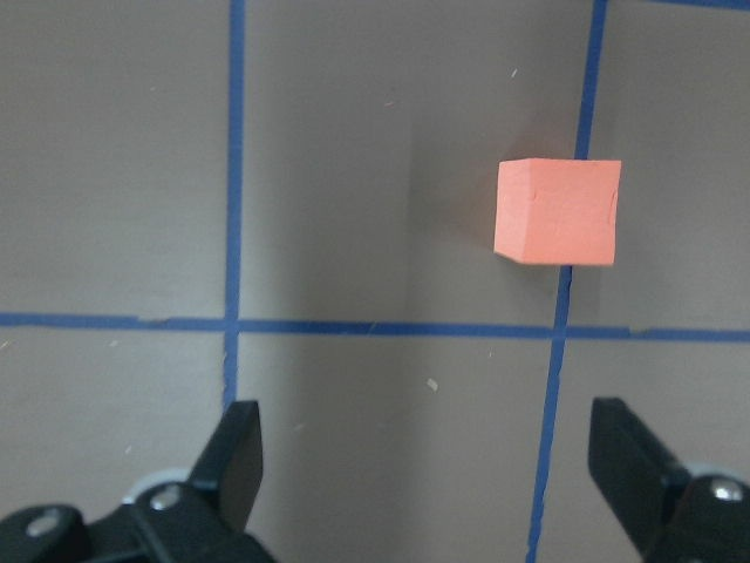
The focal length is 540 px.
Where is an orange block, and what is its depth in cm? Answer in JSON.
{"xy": [556, 204], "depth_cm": 32.4}
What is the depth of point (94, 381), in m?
0.375
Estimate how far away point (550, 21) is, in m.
0.380
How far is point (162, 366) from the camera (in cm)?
37.8
